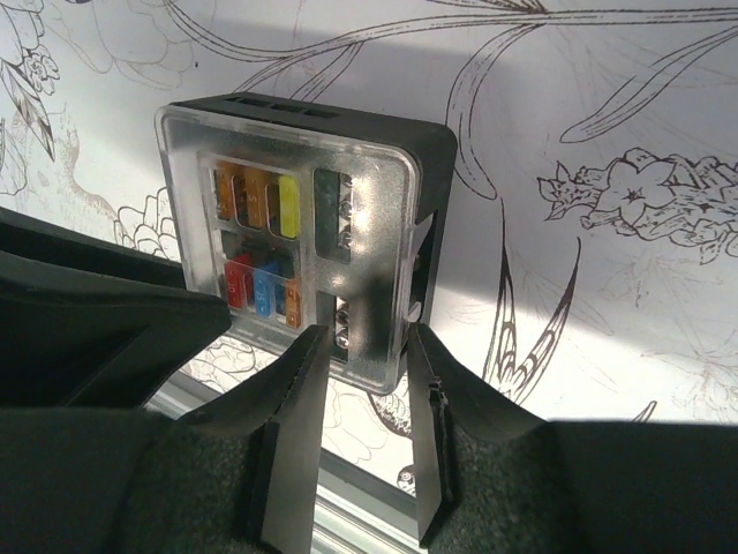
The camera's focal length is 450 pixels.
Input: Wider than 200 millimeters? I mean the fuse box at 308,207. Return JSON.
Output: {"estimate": false}
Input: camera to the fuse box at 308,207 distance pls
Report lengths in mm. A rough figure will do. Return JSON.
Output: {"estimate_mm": 131}
